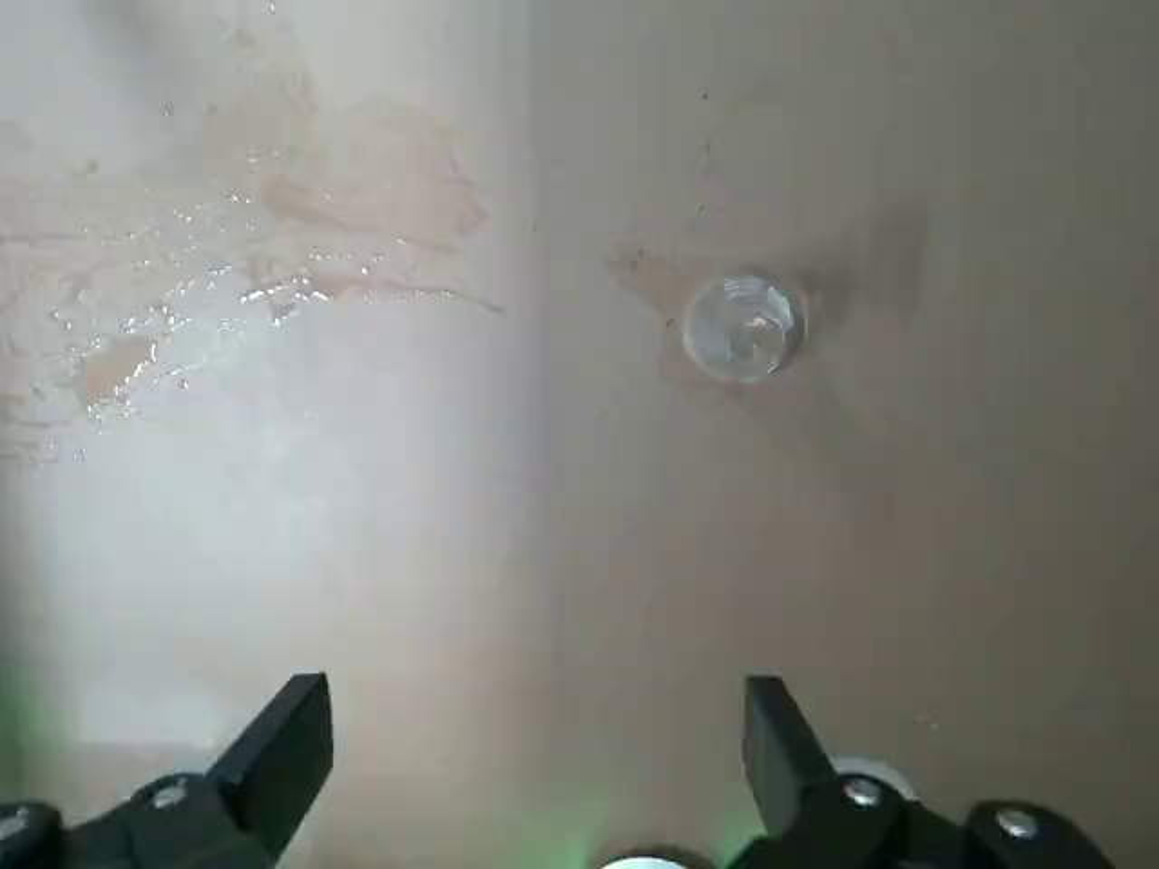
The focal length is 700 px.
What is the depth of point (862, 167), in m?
0.52
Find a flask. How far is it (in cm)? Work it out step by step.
Position in the image: (747, 328)
Endpoints: (681, 327), (804, 327)
Span in the image = 804 - 681 = 123 px
Physical span ≈ 9.6 cm
Distance from the camera = focal length · physical span / span in the image = 700 · 9.6 / 123 = 54.6 cm
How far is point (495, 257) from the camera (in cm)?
57.2
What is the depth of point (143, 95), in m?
0.58
